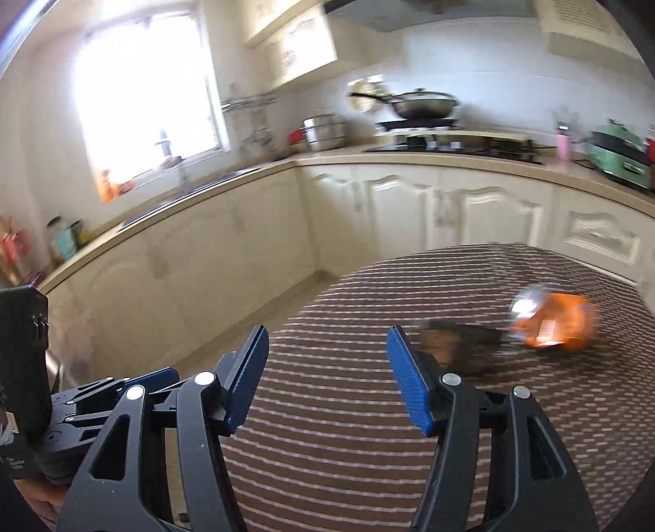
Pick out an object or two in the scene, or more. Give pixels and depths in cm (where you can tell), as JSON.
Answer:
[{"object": "orange wrapper", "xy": [553, 323]}, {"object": "table", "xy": [369, 471], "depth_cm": 13.7}]

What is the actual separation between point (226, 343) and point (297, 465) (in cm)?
127.9

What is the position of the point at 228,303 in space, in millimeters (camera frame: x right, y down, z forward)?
(-505, 188, 1247)

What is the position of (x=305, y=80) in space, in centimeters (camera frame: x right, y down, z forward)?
(-13.9, -129.1, 139.2)

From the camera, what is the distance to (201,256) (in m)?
1.082

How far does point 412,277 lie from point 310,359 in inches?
7.08

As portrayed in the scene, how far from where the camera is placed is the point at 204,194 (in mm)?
1013

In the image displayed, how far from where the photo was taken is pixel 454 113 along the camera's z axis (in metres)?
1.029

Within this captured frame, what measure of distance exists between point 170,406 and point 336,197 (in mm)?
1227

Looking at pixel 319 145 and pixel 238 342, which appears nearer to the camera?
pixel 238 342

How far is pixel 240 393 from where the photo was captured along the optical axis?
0.077 meters

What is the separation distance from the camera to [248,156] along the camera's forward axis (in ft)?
5.408

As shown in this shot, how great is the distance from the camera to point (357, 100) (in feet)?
4.596

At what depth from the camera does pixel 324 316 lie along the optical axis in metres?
0.302

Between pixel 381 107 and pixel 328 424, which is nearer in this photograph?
pixel 328 424

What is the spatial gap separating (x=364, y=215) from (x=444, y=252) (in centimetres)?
80.2

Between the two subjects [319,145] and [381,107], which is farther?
[319,145]

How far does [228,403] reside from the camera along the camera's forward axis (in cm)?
6.9
